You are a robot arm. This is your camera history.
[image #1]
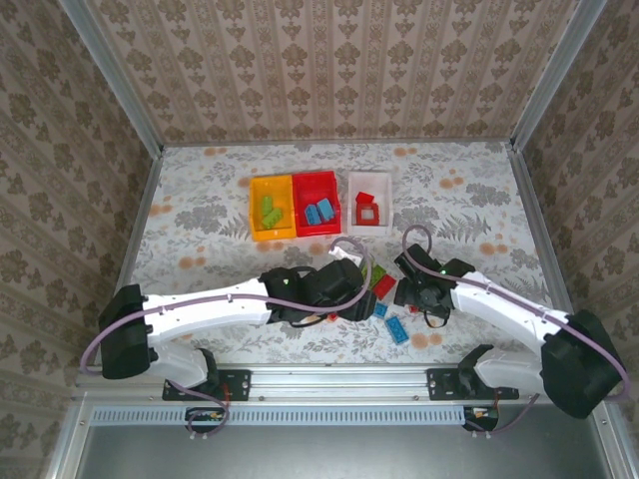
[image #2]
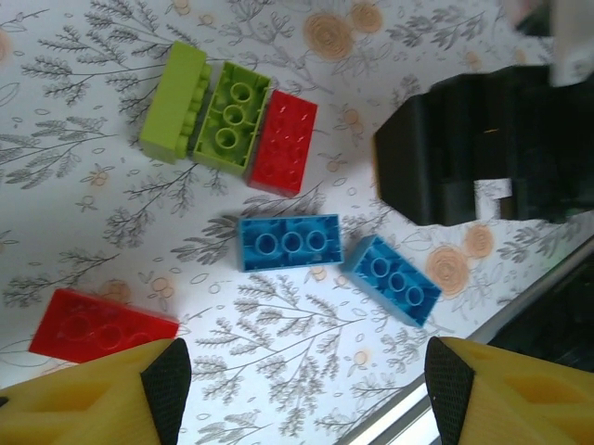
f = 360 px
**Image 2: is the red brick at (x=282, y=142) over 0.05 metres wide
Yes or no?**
No.

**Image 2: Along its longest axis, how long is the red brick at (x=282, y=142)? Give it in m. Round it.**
About 0.06 metres.

